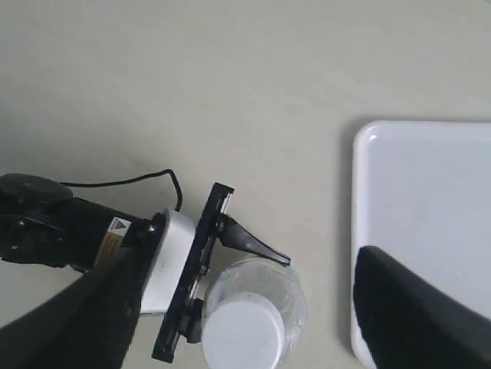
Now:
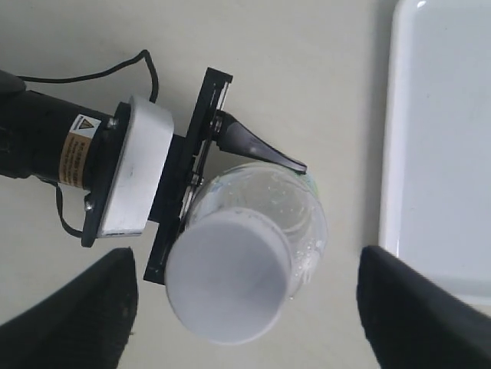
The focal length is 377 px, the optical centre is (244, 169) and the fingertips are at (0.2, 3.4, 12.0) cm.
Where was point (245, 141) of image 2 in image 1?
[242, 238]
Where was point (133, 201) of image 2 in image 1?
[162, 287]
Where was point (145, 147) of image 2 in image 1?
[174, 246]
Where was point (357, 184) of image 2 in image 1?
[331, 275]
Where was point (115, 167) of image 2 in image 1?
[151, 261]
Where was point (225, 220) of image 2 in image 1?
[242, 300]
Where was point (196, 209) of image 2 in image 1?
[212, 292]
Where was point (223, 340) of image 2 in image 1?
out of view
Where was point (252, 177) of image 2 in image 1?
[253, 270]
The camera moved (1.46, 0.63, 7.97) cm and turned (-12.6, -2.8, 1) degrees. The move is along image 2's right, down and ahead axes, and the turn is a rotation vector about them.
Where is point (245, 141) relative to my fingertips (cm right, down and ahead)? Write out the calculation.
In image 1: (242, 238)
Lens distortion: small
With the camera's turn undone = (242, 238) rotated by (12.6, 2.8, -1) degrees = (261, 154)
Shift in x = 261 - 245 = 16 px
Pixels from centre = 261 - 244 = 17 px
Depth = (focal length * move right - pixels from centre * move ahead) / shift = (377 * 1.46 - 17 * 7.97) / 16 = (550.42 - 135.49) / 16 = 414.93 / 16 = 25.9 cm
Right of the camera = (x - centre x) * depth / focal length = (245 - 244) * 25.9 / 377 = 0.1 cm
Down from the camera = (y - centre y) * depth / focal length = (141 - 169) * 25.9 / 377 = -1.9 cm
From the fingertips = (right, down, depth) - fingertips = (0.1, -1.9, 25.9) - (0.2, 3.4, 12.0) = (-0.1, -5.3, 13.9) cm
Would closing now pinch that exact spot? no
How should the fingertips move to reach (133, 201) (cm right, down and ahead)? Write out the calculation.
In image 1: (162, 287)
Lens distortion: small
With the camera's turn undone = (162, 287) rotated by (12.6, 2.8, -1) degrees = (185, 201)
Shift in x = 185 - 133 = 52 px
Pixels from centre = 185 - 244 = -59 px
Depth = (focal length * move right - pixels from centre * move ahead) / shift = (377 * 1.46 - (-59) * 7.97) / 52 = (550.42 - (-470.23)) / 52 = 1020.65 / 52 = 19.6 cm
Right of the camera = (x - centre x) * depth / focal length = (133 - 244) * 19.6 / 377 = -5.8 cm
Down from the camera = (y - centre y) * depth / focal length = (201 - 169) * 19.6 / 377 = 1.7 cm
From the fingertips = (right, down, depth) - fingertips = (-5.8, 1.7, 19.6) - (0.2, 3.4, 12.0) = (-6.0, -1.7, 7.6) cm
Would closing now pinch that exact spot? no
